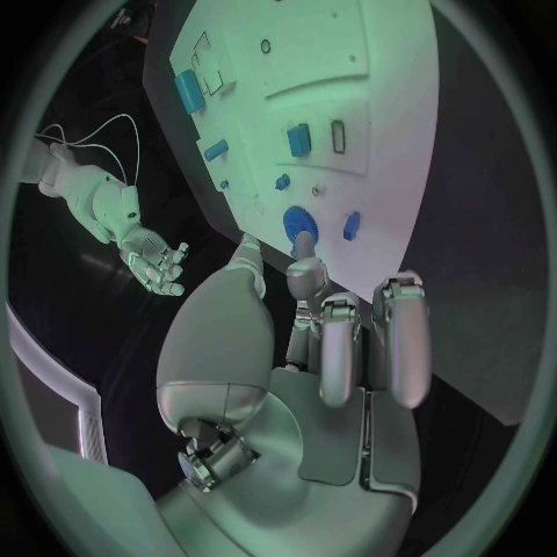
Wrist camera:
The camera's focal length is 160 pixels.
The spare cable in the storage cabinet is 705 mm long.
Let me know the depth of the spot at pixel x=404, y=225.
around 12.1 centimeters
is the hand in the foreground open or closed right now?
It looks partly open, with the fingers bent toward the table.
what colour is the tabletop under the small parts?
White, with a greenish tint
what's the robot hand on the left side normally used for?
It's used for grasping and handling objects.
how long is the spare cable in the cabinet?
705 mm
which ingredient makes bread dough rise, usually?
Yeast
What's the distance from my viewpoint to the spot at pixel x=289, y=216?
around 22.4 centimeters
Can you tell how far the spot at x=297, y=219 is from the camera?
around 21.6 centimeters
